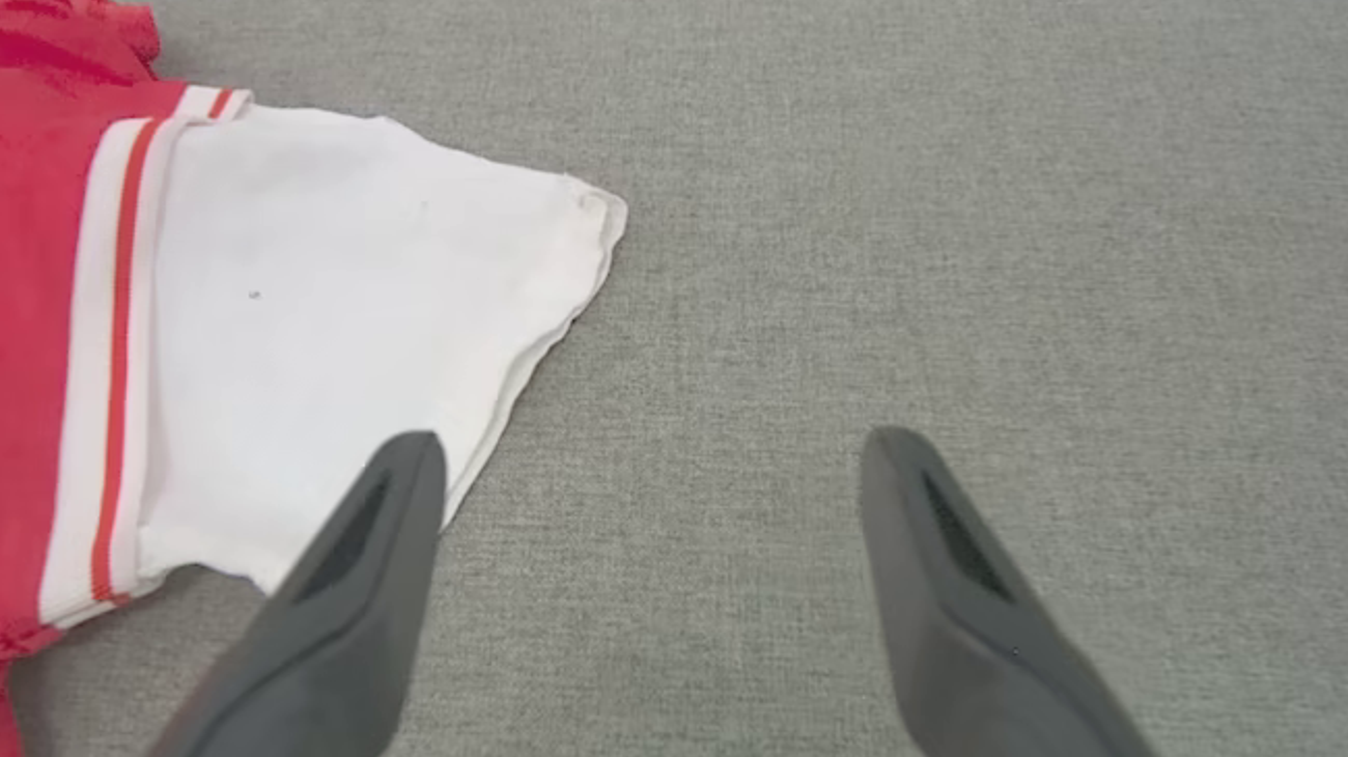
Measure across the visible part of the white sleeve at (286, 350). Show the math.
True size ≈ 8.9 cm
Endpoints: (152, 341), (533, 368)
Size in the image = √((533 - 152)² + (368 - 341)²) = 382 px
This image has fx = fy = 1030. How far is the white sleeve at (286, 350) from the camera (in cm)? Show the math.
Depth = focal length · true size / size in the image = 1030 · 8.9 / 382 = 24.0 cm
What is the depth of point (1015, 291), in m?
0.269
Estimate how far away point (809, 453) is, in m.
0.239
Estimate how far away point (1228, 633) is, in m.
0.210
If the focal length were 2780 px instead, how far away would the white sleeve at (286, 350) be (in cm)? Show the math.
Depth = focal length · true size / size in the image = 2780 · 8.9 / 382 = 64.8 cm
